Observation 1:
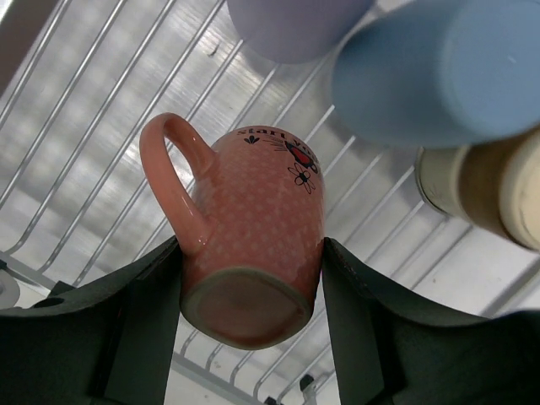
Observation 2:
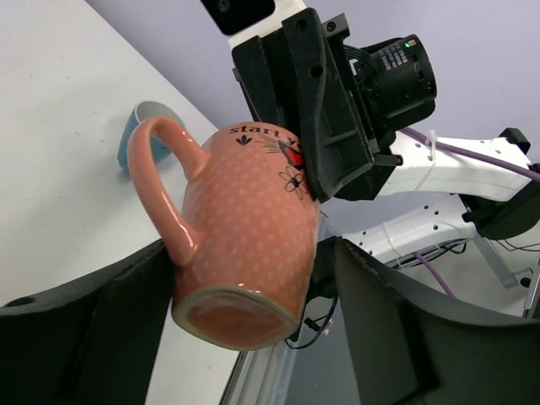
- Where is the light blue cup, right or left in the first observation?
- right
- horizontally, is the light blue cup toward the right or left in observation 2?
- left
